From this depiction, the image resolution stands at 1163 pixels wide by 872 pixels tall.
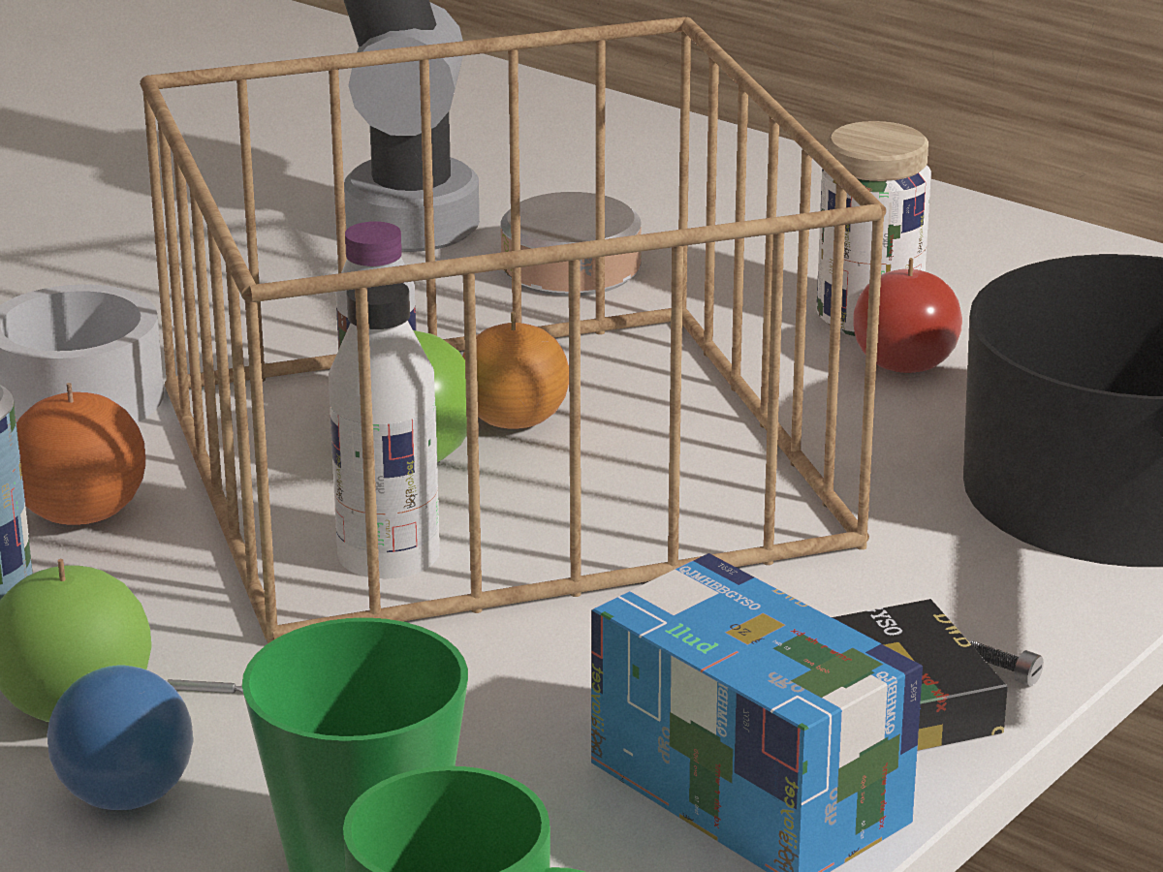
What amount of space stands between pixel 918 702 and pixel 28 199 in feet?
2.784

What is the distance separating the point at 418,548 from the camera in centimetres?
137.5

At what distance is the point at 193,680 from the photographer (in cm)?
128.7

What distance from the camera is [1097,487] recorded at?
136.7 cm

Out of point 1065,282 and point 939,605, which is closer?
point 939,605

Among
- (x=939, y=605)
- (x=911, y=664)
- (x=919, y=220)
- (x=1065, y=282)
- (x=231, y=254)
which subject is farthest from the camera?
(x=919, y=220)

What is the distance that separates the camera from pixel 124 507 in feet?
4.725

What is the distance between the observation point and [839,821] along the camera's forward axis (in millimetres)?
1154

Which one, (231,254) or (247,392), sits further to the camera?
(247,392)

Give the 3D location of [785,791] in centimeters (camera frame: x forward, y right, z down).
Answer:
(113.6, 8.3, 14.5)

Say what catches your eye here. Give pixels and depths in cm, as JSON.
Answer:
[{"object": "cup", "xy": [348, 700], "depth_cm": 117.9}, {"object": "ball", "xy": [120, 737], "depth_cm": 116.8}]

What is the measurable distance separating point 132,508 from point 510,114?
30.5 cm

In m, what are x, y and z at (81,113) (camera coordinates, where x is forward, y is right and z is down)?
(1.931, -0.346, -0.223)

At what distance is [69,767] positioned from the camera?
3.856ft

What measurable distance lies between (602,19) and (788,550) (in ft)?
2.199

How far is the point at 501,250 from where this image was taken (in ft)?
5.532

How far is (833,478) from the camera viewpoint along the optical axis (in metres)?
1.465

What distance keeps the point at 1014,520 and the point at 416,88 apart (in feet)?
1.598
